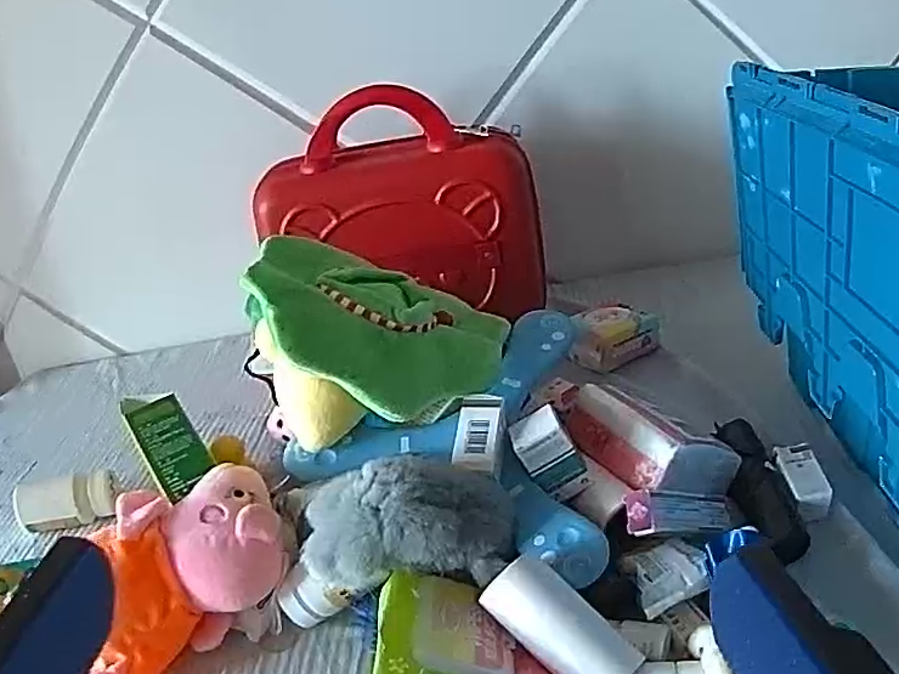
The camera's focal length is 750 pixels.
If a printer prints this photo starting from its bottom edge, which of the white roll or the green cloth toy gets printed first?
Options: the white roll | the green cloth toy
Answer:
the white roll
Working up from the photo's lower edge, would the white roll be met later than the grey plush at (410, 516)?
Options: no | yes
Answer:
no
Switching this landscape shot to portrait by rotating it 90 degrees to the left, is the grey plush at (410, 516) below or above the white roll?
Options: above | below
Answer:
below
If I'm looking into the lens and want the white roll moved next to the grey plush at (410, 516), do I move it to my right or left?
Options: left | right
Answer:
right
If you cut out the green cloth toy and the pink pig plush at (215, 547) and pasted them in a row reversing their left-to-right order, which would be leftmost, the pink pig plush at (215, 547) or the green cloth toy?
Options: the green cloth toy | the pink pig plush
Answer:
the green cloth toy
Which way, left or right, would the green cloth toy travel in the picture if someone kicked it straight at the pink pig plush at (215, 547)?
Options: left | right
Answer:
left
